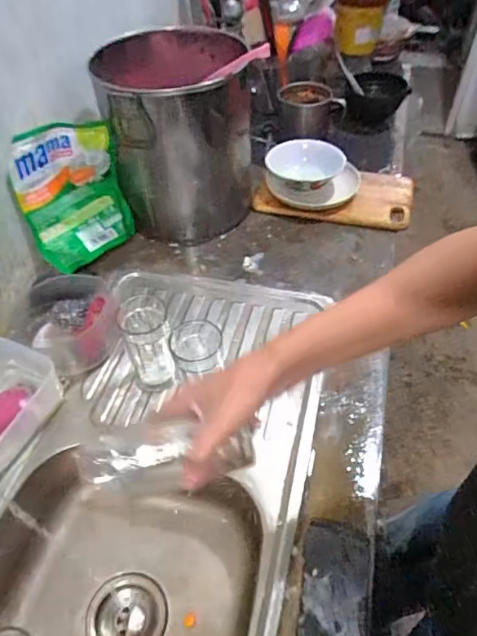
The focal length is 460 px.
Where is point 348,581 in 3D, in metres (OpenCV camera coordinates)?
(0.122, 0.292, 0.490)

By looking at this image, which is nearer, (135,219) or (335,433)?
(335,433)

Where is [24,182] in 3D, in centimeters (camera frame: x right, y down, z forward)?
(-34.5, -21.6, 75.5)

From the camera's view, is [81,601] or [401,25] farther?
[401,25]

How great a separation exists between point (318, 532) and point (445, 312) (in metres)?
0.311

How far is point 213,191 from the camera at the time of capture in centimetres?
95.8

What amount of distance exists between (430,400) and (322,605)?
4.248ft

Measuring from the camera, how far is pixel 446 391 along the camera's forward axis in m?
1.647

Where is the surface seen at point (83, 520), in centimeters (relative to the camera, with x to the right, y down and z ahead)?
(-22.9, 30.0, 65.6)

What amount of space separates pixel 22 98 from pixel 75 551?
0.775 m

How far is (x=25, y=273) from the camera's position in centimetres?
77.9

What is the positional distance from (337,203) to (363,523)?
631 millimetres

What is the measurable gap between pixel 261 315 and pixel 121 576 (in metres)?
0.451

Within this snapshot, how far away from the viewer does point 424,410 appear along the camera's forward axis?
160.7 centimetres

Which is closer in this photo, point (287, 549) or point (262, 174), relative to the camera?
point (287, 549)

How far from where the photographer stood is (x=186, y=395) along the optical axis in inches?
15.56

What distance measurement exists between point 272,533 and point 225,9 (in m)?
1.343

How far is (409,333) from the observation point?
389mm

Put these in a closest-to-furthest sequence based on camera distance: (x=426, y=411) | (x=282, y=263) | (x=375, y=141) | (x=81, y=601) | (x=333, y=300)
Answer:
(x=81, y=601) < (x=333, y=300) < (x=282, y=263) < (x=375, y=141) < (x=426, y=411)

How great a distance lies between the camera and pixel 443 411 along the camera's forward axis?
1605mm

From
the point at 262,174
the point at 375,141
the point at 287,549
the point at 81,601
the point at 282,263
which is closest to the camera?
the point at 287,549

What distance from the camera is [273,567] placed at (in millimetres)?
519

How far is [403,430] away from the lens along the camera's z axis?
5.135ft
